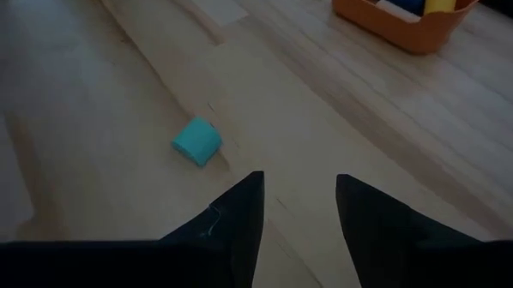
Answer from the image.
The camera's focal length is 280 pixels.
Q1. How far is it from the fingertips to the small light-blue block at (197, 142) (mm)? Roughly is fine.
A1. About 143 millimeters.

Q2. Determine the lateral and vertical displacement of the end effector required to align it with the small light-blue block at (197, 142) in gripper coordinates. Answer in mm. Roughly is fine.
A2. 77 millimeters to the left, 30 millimeters down.

